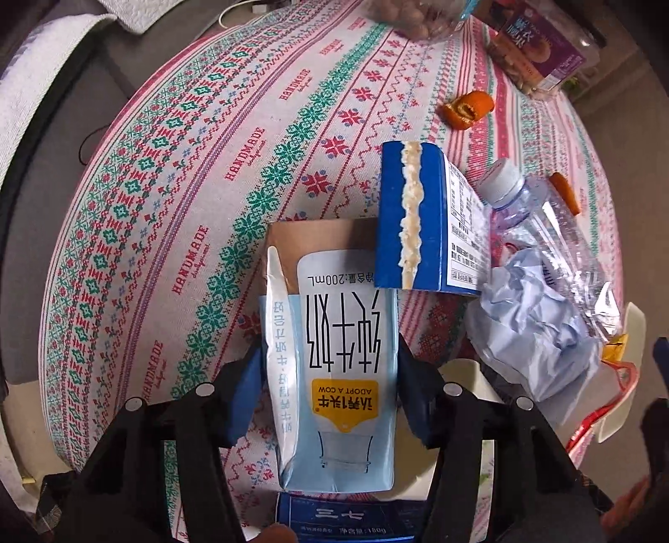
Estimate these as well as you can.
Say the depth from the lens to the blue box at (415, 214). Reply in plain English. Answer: Roughly 8.6 centimeters.
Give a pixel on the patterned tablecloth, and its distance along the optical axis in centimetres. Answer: (167, 176), 13.1 centimeters
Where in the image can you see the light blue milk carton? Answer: (343, 388)
